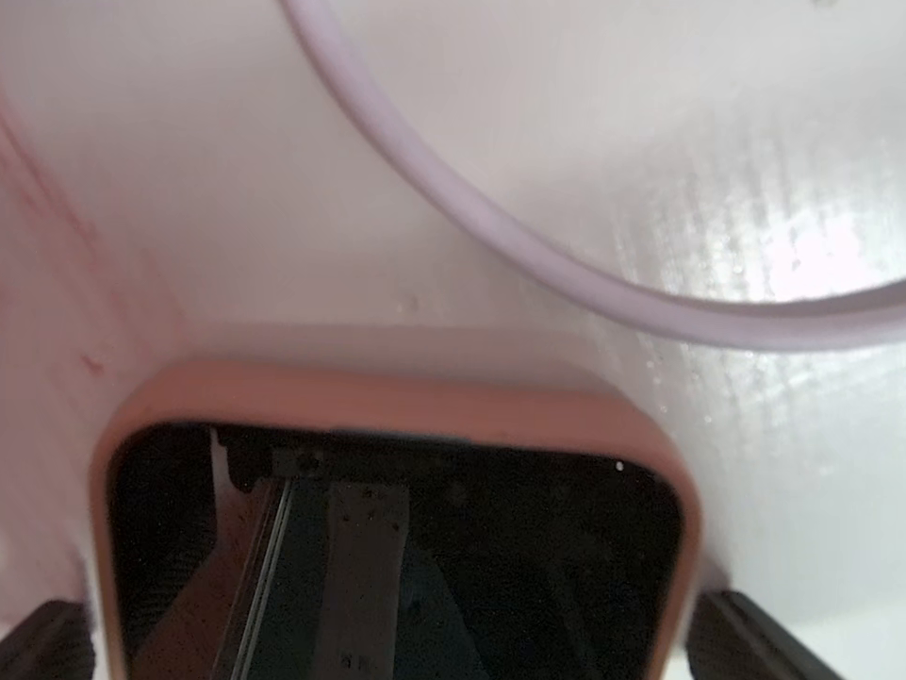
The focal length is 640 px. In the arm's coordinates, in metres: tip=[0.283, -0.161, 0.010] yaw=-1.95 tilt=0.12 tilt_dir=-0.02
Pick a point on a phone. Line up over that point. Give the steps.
Phone: at (401, 567)
Spot straight below the gripper: (392, 625)
Offset right in the picture ≈ 0.002 m
Offset up in the picture ≈ 0.017 m
Picture right, in the arm's axes = (cos(yaw), sin(yaw)) = (cos(-1.95), sin(-1.95)) = (-0.370, -0.929)
Picture up, in the arm's axes = (-sin(yaw), cos(yaw)) = (0.929, -0.370)
Move = offset right · picture right + offset up · picture up = 0.002 · (-0.370, -0.929) + 0.017 · (0.929, -0.370) = (0.015, -0.008) m
Target = tip + move = (0.283, -0.161) + (0.015, -0.008) = (0.298, -0.169) m
Length of the move = √(0.015² + (-0.008)²) = 0.017 m
Already lined up (within 0.02 m)? 0.017 < 0.02, so yes
